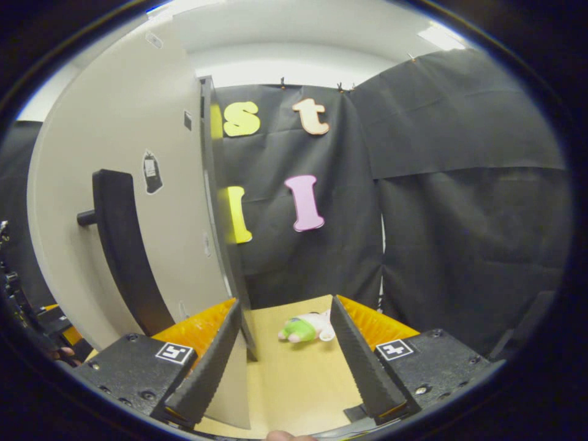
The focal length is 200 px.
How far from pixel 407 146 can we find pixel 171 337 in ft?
3.387

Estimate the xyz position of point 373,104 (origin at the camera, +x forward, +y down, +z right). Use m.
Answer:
(0.838, -0.725, 0.457)

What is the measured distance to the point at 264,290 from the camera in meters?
0.878

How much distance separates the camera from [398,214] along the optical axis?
0.889 metres

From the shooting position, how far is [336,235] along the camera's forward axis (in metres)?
0.951

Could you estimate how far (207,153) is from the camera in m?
0.339

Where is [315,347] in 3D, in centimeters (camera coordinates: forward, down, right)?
(51.4, 46.9, 8.0)

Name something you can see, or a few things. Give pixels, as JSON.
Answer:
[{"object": "worktop", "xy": [297, 373]}, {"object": "door", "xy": [131, 183]}]

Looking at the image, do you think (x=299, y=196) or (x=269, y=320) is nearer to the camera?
(x=269, y=320)

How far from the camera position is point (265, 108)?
0.900 metres

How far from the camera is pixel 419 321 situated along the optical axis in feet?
2.520

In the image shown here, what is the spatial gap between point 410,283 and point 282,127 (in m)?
1.137

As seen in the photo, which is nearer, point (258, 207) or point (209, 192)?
point (209, 192)

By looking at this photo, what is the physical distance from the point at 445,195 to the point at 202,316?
36.11 inches

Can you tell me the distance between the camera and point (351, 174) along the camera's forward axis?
969 mm

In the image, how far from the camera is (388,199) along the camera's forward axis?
3.056ft

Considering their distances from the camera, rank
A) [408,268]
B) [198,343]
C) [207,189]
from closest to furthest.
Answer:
[198,343] → [207,189] → [408,268]

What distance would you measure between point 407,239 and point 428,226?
0.145m
